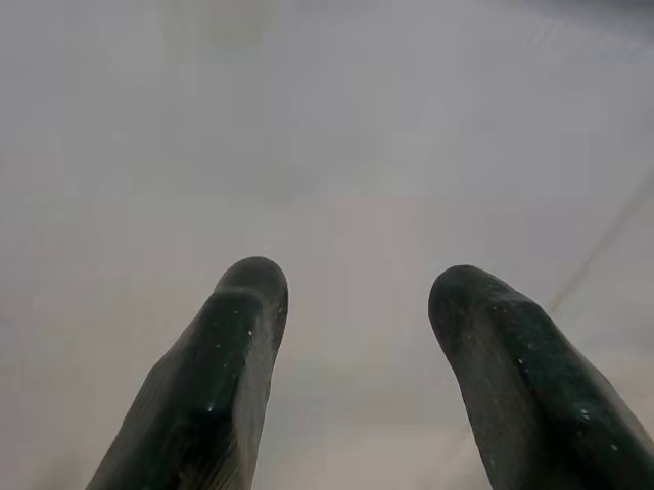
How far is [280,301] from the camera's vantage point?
9.5cm

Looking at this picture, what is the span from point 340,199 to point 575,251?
150 mm

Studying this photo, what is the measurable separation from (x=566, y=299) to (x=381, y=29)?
0.708 feet

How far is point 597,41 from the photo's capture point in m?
0.170

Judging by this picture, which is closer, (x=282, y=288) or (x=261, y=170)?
(x=282, y=288)

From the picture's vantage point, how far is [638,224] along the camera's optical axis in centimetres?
24.1

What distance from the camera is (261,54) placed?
16.1cm

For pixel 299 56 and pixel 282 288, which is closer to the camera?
pixel 282 288

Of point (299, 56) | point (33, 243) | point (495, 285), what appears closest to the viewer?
point (495, 285)

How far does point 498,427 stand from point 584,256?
22.2cm

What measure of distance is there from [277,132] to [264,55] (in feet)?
0.106

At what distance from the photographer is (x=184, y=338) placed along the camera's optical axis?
0.219 ft

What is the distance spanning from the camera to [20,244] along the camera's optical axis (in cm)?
20.9

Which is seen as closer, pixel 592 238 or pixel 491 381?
pixel 491 381

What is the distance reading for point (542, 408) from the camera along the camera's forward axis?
0.058m

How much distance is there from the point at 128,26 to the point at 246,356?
14.4cm

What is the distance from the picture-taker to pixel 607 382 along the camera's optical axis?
63 mm

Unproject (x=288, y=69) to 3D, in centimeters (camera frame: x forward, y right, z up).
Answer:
(16.6, -1.8, 7.2)

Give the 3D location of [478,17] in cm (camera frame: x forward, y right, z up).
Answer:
(16.0, 5.6, 9.0)

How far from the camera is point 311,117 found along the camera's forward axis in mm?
180

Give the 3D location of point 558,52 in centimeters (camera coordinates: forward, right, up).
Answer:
(17.1, 9.3, 8.2)

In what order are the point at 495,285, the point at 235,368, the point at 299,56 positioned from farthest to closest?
the point at 299,56 → the point at 495,285 → the point at 235,368

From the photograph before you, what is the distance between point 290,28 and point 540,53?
10.3cm
